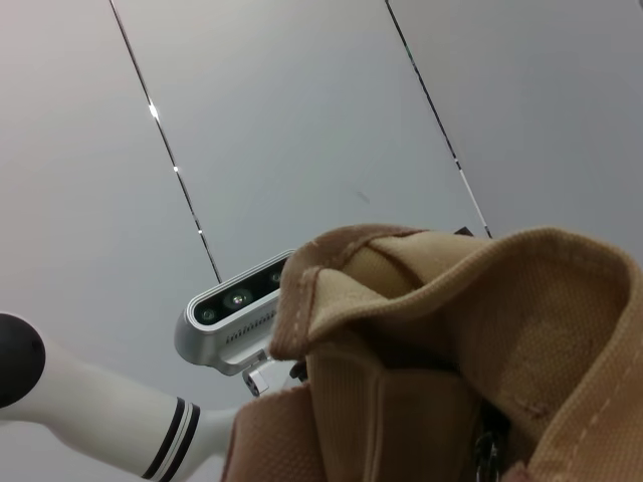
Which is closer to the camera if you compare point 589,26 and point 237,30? point 589,26
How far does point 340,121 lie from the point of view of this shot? 93 centimetres
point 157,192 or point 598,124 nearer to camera point 598,124
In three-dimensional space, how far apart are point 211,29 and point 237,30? 4 centimetres
